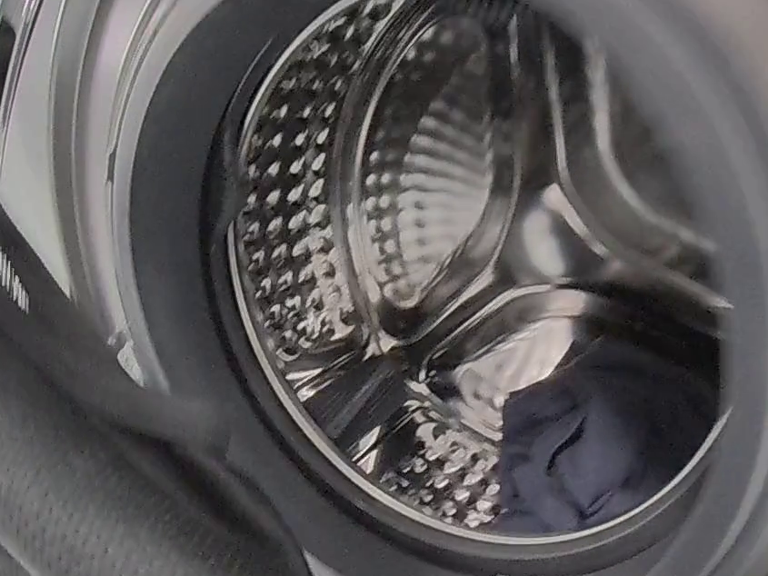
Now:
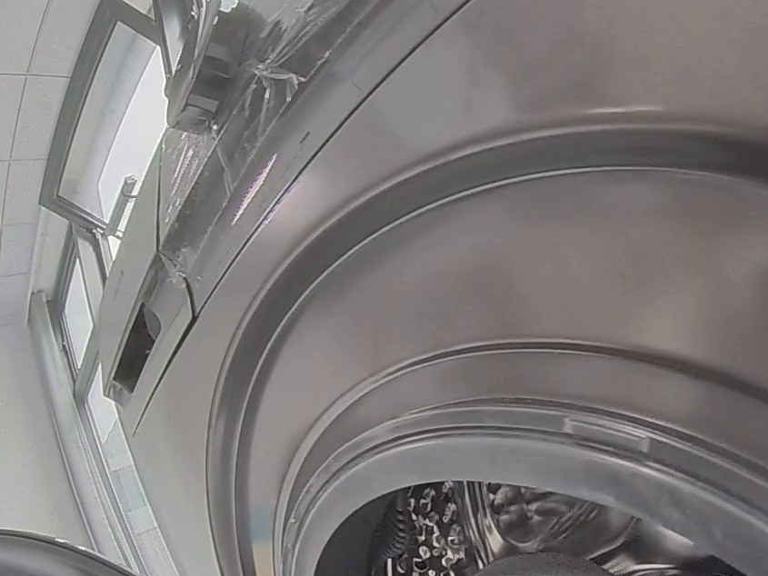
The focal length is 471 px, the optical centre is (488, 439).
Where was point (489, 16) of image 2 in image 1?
out of view
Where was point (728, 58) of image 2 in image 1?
out of view
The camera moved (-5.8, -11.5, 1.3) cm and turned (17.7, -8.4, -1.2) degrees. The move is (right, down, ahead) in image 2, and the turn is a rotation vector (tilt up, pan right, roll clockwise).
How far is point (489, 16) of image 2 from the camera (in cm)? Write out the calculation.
In image 1: out of view, so can't triangulate
Depth ≈ 9.5 cm
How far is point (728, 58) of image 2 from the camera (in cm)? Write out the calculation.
In image 1: out of view, so can't triangulate
Depth ≈ 7.3 cm
